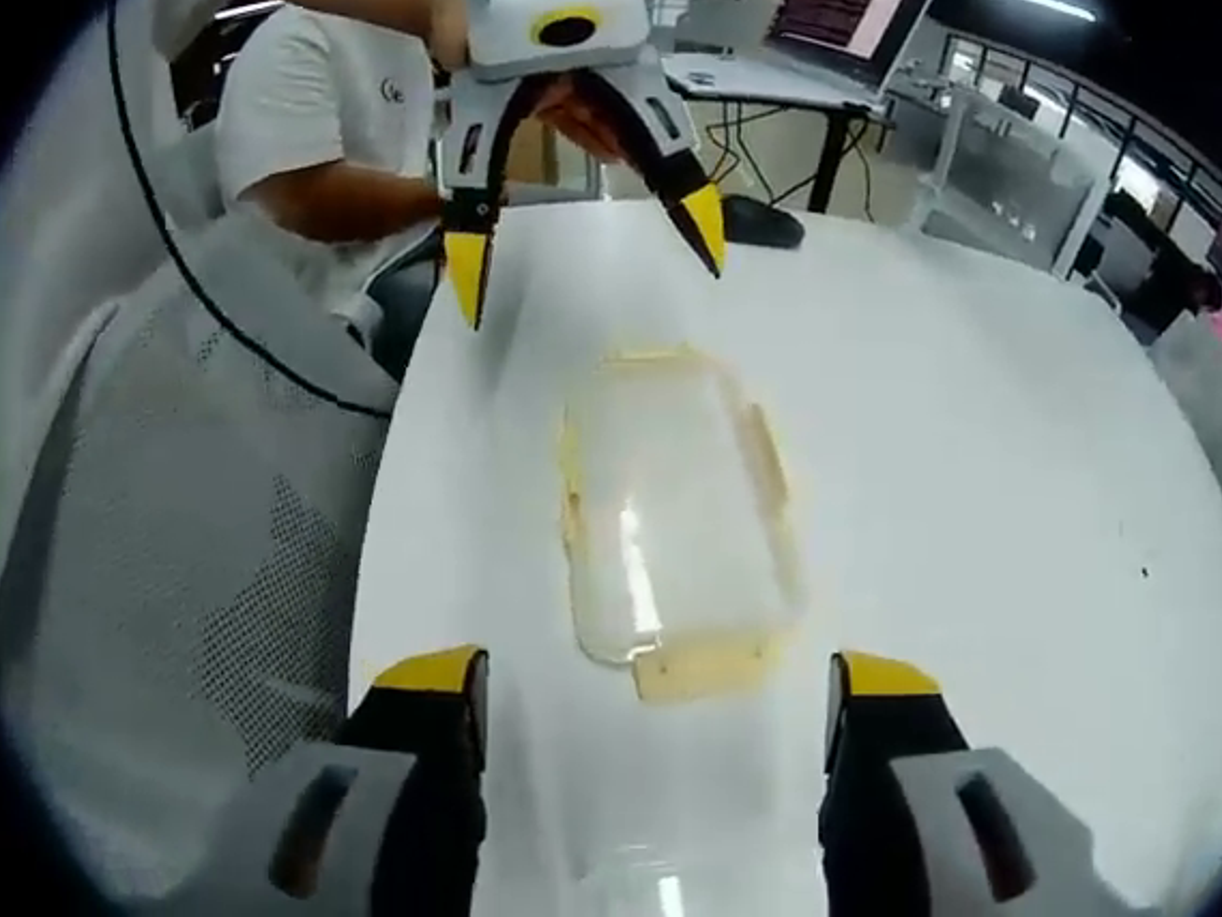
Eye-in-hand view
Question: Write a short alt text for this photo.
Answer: A clear rectangular container with yellowish edges sits on a white table between gripper fingers.

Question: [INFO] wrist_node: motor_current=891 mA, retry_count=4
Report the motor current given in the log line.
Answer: 891 mA

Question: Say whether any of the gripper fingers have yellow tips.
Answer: Yes, they do.

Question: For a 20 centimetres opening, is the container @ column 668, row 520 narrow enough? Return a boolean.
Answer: true

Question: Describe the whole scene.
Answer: A clear rectangular container with yellowish clips or edges rests on a white table, with black, grey and yellow gripper fingers in the foreground. Another similar gripper reaches in from the top, near a person in a white shirt. Behind them is an office-like room with a desk, a screen and overhead lights.

